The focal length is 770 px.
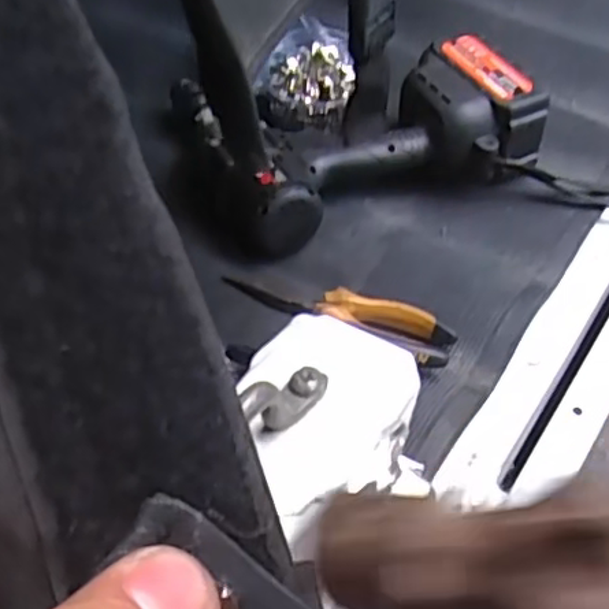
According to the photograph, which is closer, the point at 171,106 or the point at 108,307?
the point at 108,307

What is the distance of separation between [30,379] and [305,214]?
1.482 ft

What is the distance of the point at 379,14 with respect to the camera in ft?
1.168

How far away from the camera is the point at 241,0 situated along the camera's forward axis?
285mm

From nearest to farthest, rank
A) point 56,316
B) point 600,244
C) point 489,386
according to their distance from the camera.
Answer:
point 56,316 → point 489,386 → point 600,244

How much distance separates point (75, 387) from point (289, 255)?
458 millimetres

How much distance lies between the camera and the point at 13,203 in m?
0.098

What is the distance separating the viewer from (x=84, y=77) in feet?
0.360

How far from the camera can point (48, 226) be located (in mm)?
103

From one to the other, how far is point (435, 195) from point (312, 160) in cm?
11.0

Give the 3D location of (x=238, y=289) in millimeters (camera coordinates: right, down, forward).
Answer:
(-46, -10, 536)

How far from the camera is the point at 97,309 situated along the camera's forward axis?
11.0 cm

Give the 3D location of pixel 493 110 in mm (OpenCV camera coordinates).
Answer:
(140, -144, 578)

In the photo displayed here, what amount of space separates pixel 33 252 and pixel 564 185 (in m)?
0.574

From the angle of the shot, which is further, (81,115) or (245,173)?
(245,173)

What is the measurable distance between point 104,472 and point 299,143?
19.61 inches

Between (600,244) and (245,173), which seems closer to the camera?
(245,173)

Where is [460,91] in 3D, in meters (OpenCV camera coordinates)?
(0.118, -0.161, 0.589)

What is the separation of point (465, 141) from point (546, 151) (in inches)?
5.04

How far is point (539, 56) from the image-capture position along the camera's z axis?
2.543 ft

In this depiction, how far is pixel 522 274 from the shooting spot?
56.9 centimetres

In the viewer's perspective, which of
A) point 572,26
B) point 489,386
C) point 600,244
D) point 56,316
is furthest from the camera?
point 572,26

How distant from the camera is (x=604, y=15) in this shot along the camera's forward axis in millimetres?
808
